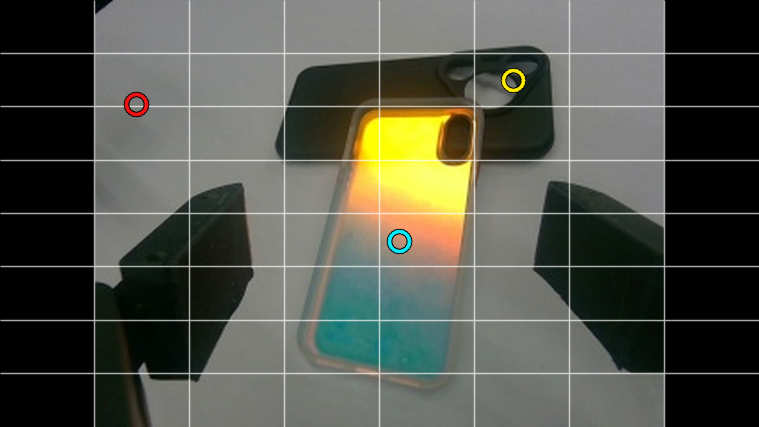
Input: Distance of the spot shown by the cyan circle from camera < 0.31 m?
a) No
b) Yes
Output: b
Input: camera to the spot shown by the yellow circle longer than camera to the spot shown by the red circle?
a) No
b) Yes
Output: a
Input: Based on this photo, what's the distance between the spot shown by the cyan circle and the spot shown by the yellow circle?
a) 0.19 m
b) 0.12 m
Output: b
